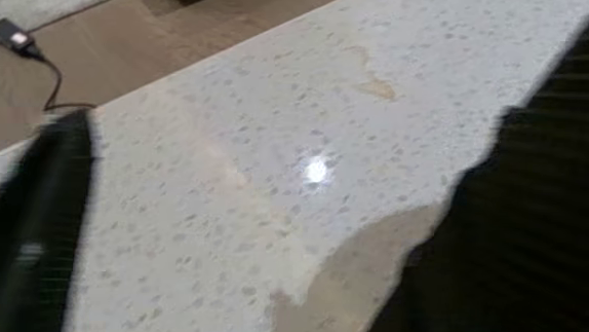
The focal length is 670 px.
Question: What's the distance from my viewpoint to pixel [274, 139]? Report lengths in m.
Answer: roughly 0.264 metres

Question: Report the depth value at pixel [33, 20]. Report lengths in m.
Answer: roughly 1.529 metres

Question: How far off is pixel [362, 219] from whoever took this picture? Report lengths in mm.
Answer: roughly 243 millimetres

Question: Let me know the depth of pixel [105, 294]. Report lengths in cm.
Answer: roughly 21.6 centimetres

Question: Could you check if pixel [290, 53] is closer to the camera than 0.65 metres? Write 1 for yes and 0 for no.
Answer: 1

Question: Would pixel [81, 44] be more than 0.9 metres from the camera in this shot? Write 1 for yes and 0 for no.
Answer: 1

